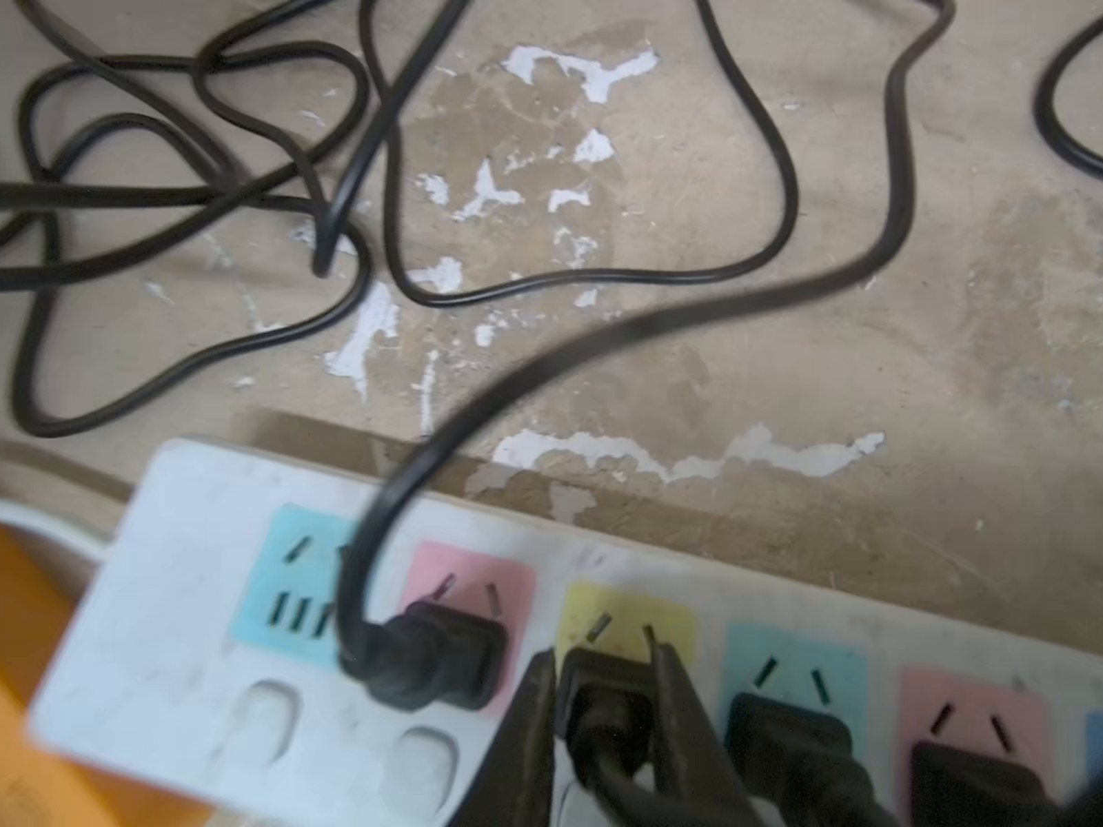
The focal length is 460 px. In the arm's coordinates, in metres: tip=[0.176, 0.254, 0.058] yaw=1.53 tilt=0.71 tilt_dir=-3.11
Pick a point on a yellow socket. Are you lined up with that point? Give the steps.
Yellow socket: at (626, 608)
Where the gripper would land if lowered vertically: (600, 677)
Gap right in the picture ≈ 0.006 m
Gap up in the picture ≈ 0.010 m
Picture right, in the arm's axes = (cos(yaw), sin(yaw)) = (cos(1.53), sin(1.53)) = (0.041, 0.999)
Picture up, in the arm's axes = (-sin(yaw), cos(yaw)) = (-0.999, 0.041)
Move = gap right · picture right + gap up · picture up = 0.006 · (0.041, 0.999) + 0.010 · (-0.999, 0.041) = (-0.010, 0.006) m
New position = tip + move = (0.176, 0.254) + (-0.010, 0.006) = (0.166, 0.260) m
Length of the move = √((-0.010)² + 0.006²) = 0.012 m
Lined up (within 0.02 m)? 0.012 < 0.02, so yes
